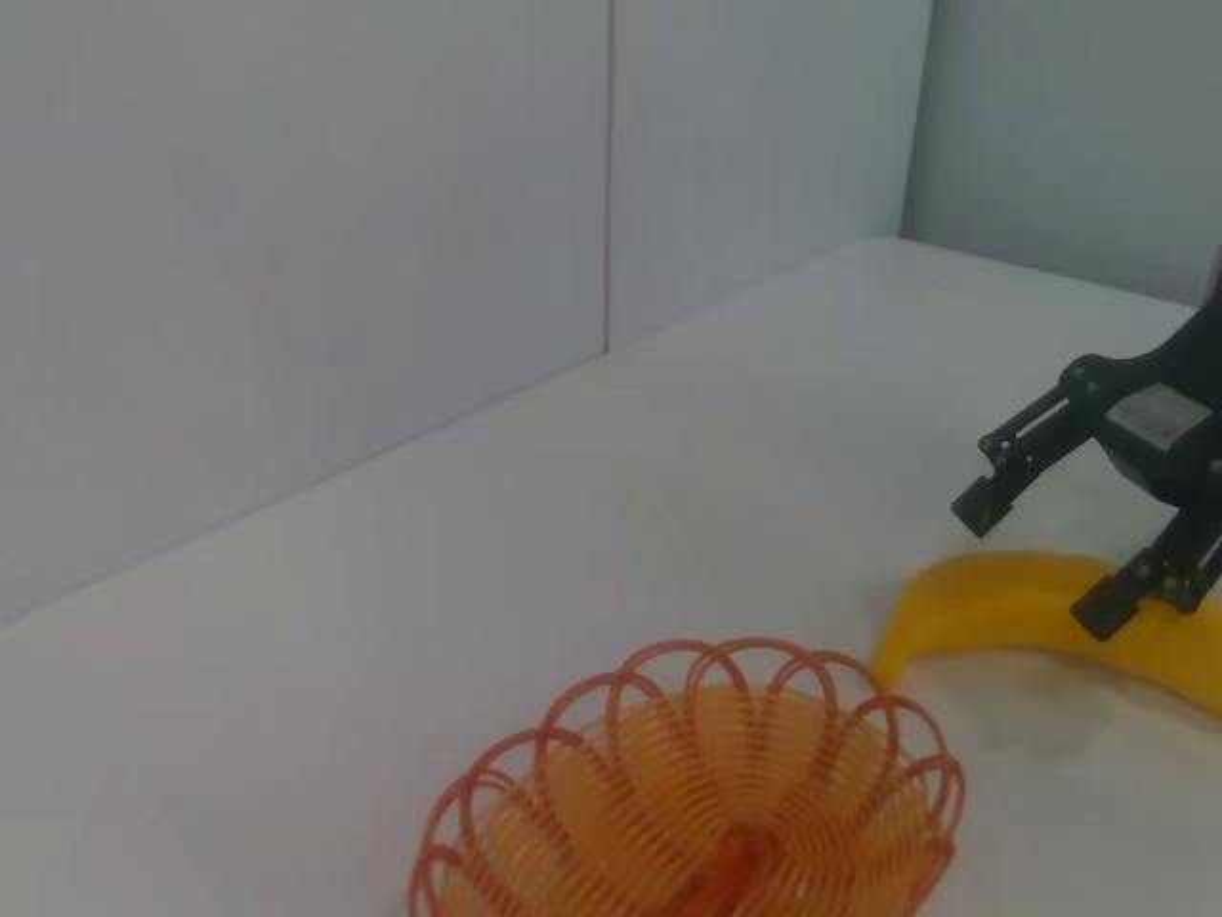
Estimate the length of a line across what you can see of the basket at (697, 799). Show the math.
Physical size ≈ 14.6 cm
Opposite edges: (463, 777), (963, 777)
Apparent size = 963 − 463 = 500 px
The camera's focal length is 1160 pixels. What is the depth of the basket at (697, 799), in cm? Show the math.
Depth = focal length × physical size ÷ apparent size = 1160 × 14.6 ÷ 500 = 33.9 cm
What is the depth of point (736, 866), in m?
0.363
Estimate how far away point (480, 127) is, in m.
0.587
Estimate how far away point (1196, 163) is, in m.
0.824
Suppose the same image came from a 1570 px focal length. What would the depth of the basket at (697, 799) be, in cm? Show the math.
Depth = focal length × physical size ÷ apparent size = 1570 × 14.6 ÷ 500 = 45.8 cm
